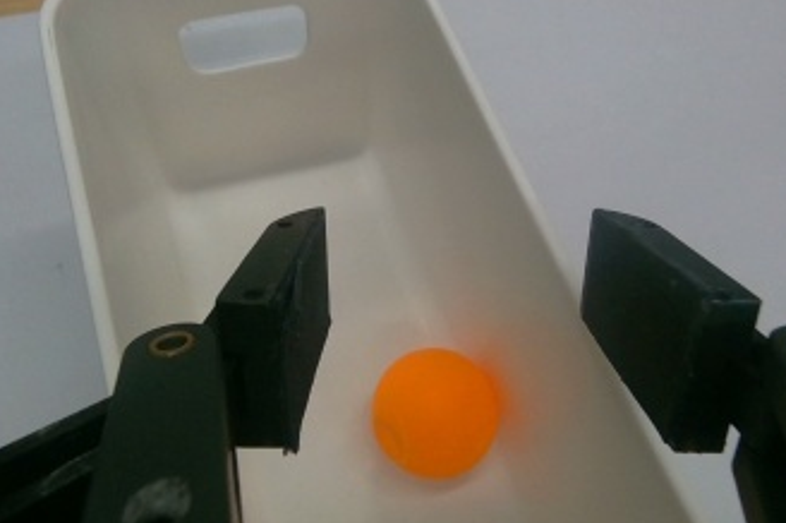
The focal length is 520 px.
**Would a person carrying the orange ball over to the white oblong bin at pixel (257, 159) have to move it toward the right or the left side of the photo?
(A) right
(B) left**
(B) left

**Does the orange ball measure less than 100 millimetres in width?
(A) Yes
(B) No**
(A) Yes

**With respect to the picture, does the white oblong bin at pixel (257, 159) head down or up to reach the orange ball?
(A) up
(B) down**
(B) down

